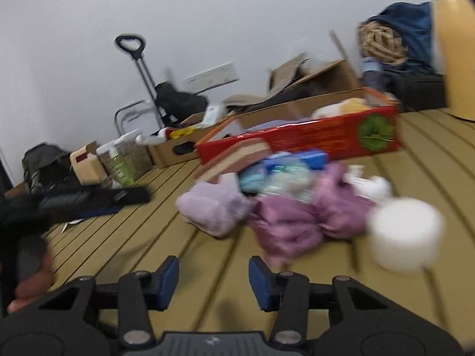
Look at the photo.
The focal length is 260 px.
### Would a small pan to the left move the red box located at (366, 133) closer to the edge of the picture?
Yes

### For a grab at the centre of this view, which way should the robot correct to get the red box located at (366, 133), right or left?
Right

